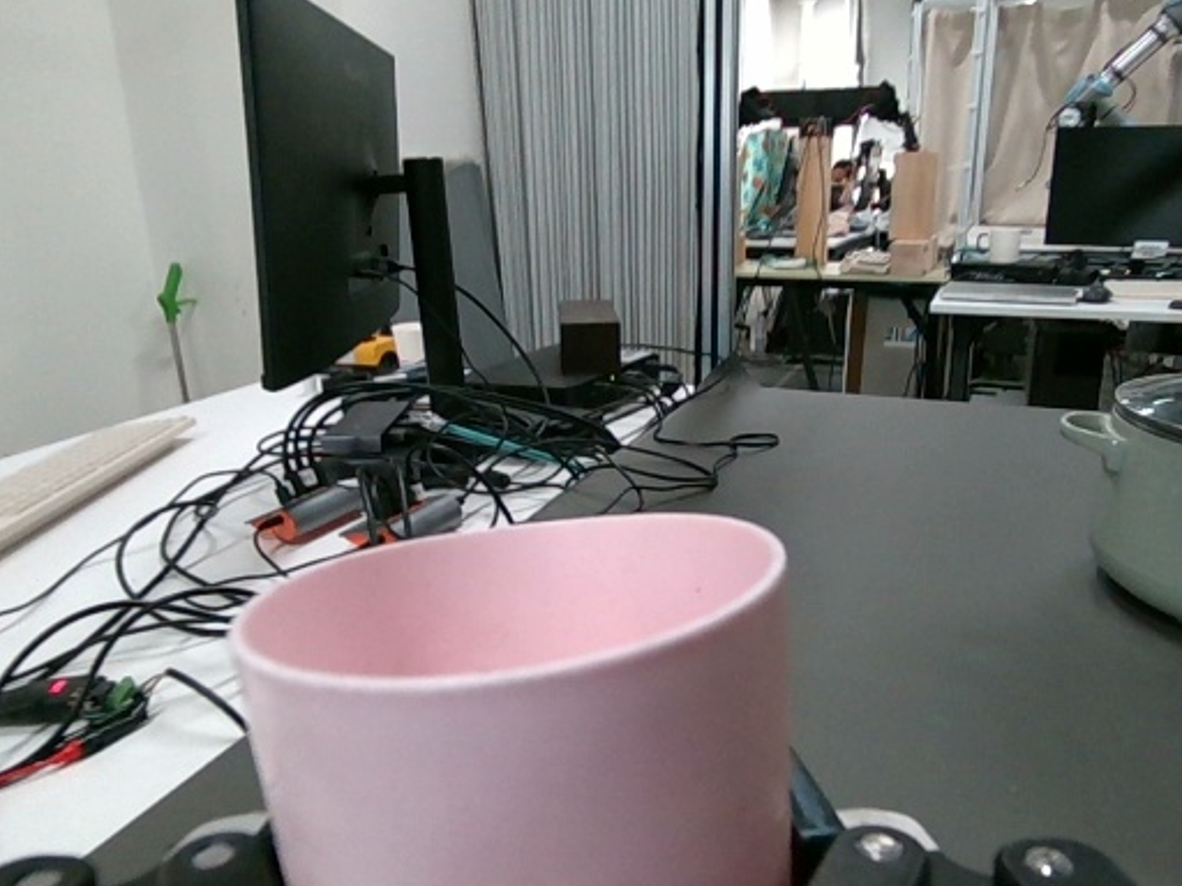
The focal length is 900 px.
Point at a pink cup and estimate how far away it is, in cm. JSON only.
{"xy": [520, 730], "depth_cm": 8.1}
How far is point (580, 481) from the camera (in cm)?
93.5
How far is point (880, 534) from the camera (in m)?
0.787
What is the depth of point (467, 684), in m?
0.080
